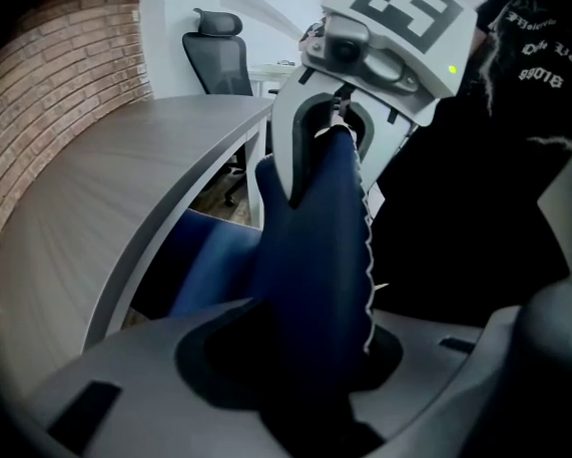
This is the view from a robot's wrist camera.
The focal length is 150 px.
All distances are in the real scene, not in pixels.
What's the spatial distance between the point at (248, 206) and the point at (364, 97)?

Approx. 1035 mm.

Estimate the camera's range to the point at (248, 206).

Approx. 1059 mm.

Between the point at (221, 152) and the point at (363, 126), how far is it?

Approx. 198 mm.

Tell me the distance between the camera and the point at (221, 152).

Approx. 206 mm.

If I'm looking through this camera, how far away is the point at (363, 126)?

Approx. 90 mm.

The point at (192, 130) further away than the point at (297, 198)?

Yes.

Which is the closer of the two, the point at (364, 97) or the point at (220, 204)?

The point at (364, 97).

